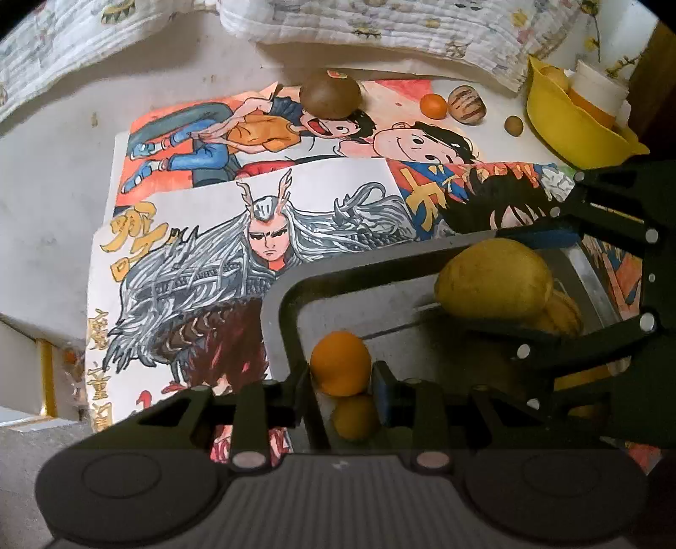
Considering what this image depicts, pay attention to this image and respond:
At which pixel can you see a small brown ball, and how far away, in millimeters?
(514, 126), 331 millimeters

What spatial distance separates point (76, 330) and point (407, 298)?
2.743ft

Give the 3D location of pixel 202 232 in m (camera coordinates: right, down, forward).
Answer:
(-0.100, -0.045, 0.209)

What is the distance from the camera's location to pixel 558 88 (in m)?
0.247

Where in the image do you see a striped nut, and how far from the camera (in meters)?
[466,106], 0.303 meters

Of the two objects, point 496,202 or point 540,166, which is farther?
point 540,166

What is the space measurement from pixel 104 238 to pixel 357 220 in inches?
7.75

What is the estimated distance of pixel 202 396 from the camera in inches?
3.53

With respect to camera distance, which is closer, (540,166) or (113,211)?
(113,211)

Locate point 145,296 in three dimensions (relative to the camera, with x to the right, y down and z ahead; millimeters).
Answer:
(-129, 2, 179)

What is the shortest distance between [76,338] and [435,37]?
39.25 inches

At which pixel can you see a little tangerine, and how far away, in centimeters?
(433, 106), 31.0 centimeters

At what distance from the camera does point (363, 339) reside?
196 mm

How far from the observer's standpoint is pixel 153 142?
0.804 feet

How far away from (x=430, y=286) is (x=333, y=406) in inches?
4.21

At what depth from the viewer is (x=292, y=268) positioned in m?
0.211

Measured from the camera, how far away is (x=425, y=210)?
24.4 centimetres

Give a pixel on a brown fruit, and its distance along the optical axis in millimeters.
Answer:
[331, 94], 266 millimeters

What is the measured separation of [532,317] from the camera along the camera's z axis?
147mm

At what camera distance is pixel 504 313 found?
0.148 metres
